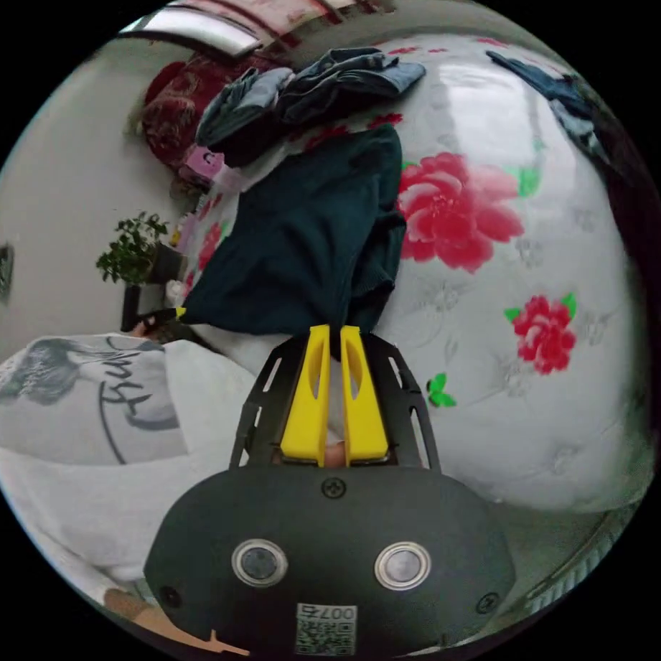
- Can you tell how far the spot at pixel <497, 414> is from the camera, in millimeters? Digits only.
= 189
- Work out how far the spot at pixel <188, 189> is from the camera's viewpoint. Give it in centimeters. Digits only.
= 116.8
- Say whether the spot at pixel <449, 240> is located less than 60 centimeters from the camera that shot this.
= Yes.
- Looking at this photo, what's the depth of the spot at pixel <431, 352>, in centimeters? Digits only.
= 25.5
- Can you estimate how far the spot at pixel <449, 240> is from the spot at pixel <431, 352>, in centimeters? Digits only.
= 16.7
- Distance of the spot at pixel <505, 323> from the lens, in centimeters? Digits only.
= 20.1
